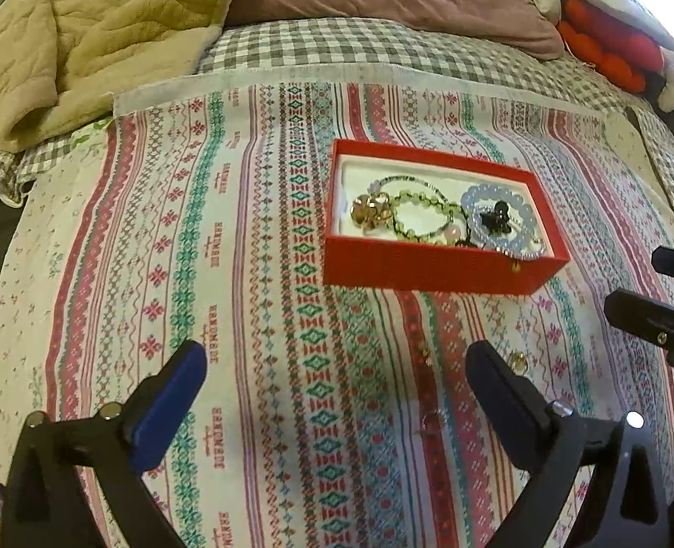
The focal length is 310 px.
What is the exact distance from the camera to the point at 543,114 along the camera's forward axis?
1.098ft

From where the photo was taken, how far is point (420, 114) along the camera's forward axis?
1.067 ft

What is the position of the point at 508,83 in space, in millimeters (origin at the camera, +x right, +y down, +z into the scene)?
(267, -288, 357)

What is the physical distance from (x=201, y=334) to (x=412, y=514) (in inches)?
7.09

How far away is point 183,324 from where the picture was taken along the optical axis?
194 mm

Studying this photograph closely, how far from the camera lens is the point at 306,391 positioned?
0.584 ft

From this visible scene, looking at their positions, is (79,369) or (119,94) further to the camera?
(119,94)

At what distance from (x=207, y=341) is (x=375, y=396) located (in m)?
0.114

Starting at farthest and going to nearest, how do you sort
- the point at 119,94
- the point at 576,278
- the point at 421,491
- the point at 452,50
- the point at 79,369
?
the point at 452,50, the point at 119,94, the point at 576,278, the point at 79,369, the point at 421,491

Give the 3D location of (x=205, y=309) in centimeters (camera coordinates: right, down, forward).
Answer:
(-9.0, 2.5, 20.0)

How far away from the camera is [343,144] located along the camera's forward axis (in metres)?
0.215

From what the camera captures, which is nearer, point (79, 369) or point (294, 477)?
point (294, 477)

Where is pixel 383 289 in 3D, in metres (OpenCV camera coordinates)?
(0.033, 0.011, 0.217)

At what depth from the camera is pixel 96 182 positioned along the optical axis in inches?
10.78

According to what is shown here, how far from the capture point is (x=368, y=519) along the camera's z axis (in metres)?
0.140

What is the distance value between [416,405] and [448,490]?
0.064 meters

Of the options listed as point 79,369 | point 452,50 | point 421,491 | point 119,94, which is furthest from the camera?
point 452,50

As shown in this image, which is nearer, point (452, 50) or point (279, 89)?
point (279, 89)

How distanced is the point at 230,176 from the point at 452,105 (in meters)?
0.275

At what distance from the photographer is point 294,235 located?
0.234 meters

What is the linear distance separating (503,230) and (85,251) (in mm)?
368

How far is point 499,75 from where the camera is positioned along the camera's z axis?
356mm

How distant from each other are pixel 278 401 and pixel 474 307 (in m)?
0.151
